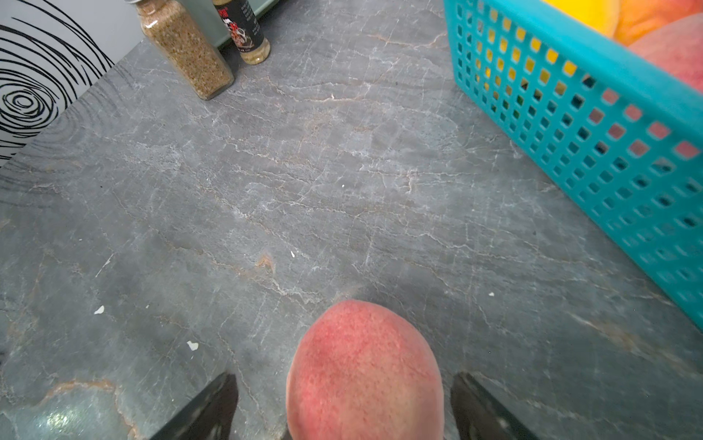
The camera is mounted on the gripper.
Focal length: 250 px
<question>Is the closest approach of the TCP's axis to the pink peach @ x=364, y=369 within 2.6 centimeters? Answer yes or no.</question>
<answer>Yes.</answer>
